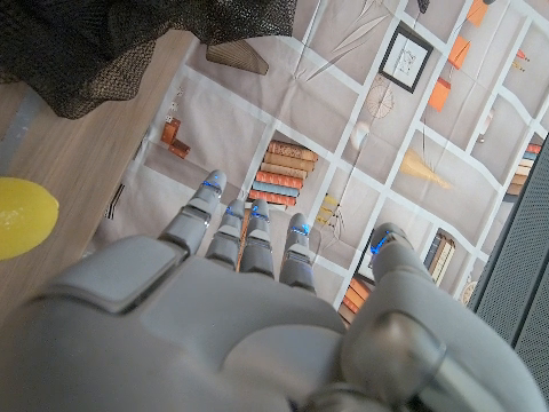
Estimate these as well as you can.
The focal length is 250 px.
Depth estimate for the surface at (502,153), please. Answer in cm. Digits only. 64.3
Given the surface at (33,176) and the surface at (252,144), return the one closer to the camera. surface at (33,176)
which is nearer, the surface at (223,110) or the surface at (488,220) surface at (223,110)
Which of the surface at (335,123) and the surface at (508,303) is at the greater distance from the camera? surface at (508,303)
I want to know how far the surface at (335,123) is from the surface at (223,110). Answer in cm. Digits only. 23.7
